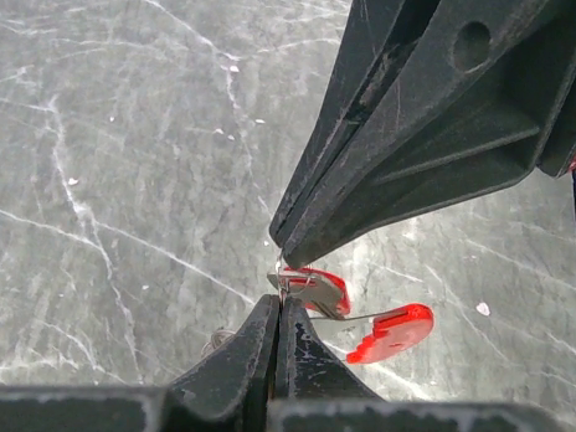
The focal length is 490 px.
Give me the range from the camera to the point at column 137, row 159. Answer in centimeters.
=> 47.4 cm
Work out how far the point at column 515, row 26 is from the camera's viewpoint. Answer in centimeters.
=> 8.9 cm
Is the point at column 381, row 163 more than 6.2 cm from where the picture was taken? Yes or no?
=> yes
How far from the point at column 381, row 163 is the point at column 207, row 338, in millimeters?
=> 289 mm
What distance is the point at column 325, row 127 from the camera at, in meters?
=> 0.129 m
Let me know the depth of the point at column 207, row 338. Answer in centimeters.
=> 38.1 cm
